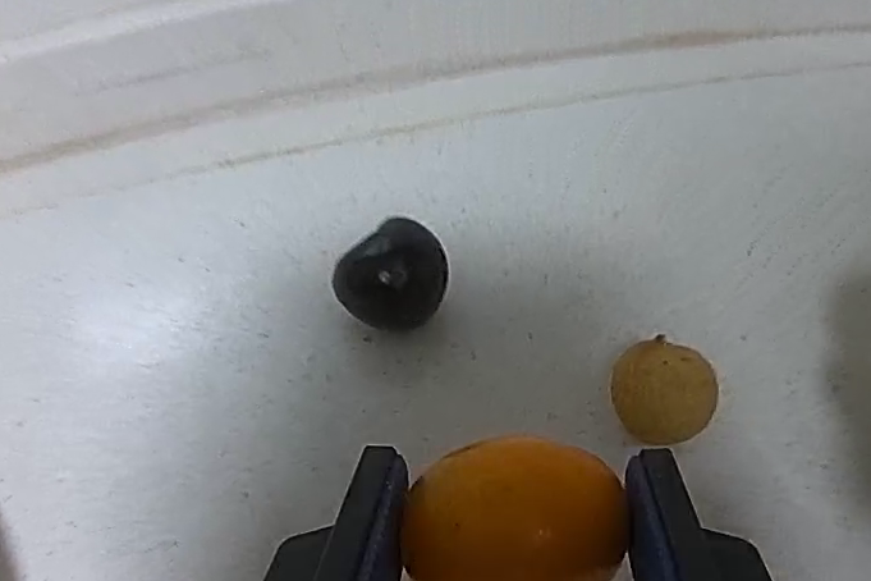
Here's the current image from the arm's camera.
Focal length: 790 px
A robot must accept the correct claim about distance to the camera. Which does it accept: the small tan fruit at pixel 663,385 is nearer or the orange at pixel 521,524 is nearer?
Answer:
the orange is nearer
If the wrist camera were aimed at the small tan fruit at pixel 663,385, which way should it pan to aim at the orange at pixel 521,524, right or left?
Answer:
left
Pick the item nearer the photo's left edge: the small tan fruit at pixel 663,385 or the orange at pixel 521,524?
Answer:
the orange
